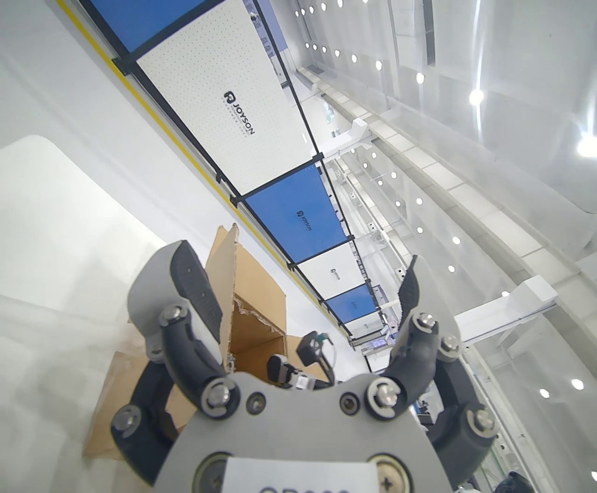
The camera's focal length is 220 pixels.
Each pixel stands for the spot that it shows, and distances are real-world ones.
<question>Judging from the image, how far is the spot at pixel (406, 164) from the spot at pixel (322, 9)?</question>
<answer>The estimated distance from the spot at pixel (322, 9) to the spot at pixel (406, 164) is 6.20 meters.</answer>
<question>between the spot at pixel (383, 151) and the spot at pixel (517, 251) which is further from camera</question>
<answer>Between the spot at pixel (383, 151) and the spot at pixel (517, 251), the object deeper in the scene is the spot at pixel (383, 151).</answer>
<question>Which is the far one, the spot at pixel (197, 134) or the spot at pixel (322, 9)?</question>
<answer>Of the spot at pixel (197, 134) and the spot at pixel (322, 9), the one farther from the camera is the spot at pixel (322, 9).</answer>
